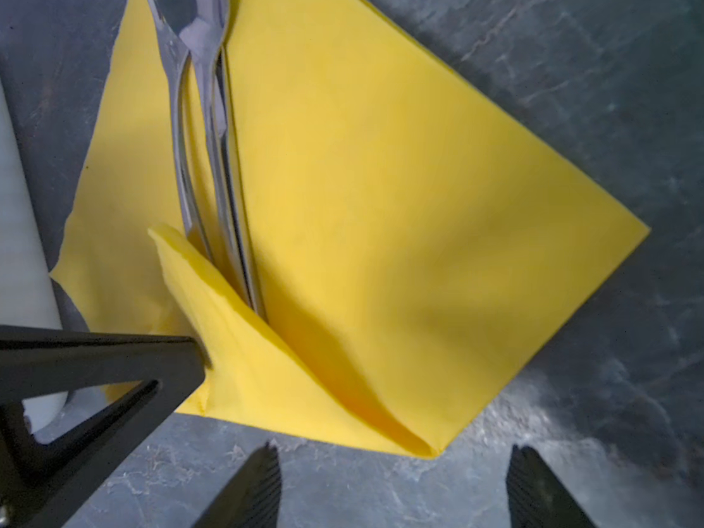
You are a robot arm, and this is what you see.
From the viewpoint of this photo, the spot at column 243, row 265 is 0.157 meters away.
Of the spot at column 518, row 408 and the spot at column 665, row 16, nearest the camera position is the spot at column 665, row 16.
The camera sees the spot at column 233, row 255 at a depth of 0.159 meters.
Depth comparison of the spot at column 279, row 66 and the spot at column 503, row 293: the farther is the spot at column 279, row 66.
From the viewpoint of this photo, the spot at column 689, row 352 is 0.087 meters away.
